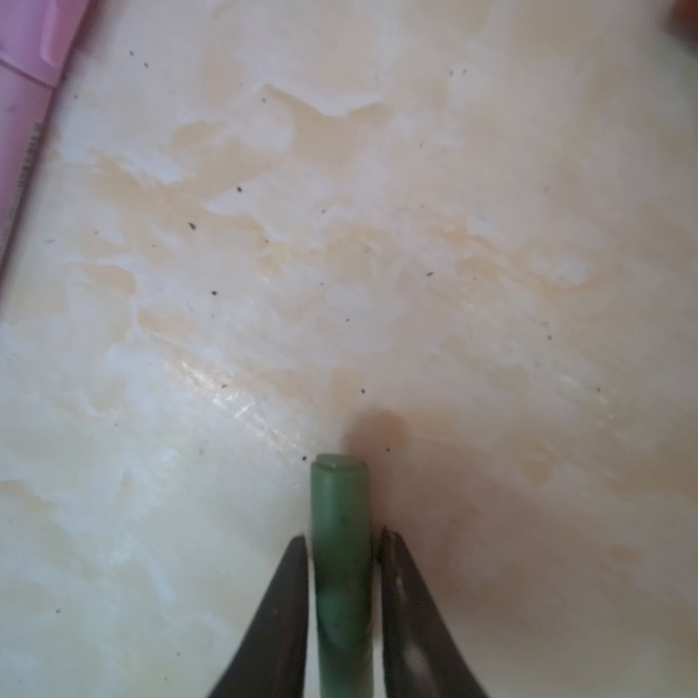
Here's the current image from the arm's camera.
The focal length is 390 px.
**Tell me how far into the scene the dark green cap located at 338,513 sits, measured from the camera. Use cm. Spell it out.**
nine centimetres

